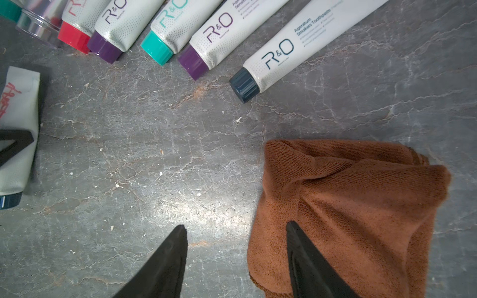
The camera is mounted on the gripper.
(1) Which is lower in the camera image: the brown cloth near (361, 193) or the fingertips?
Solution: the fingertips
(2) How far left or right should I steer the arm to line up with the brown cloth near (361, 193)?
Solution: 106 millimetres right
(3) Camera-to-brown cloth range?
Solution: 141 millimetres
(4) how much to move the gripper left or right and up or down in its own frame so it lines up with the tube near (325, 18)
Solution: 80 millimetres right and 117 millimetres up
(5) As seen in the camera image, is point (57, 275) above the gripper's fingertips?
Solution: no
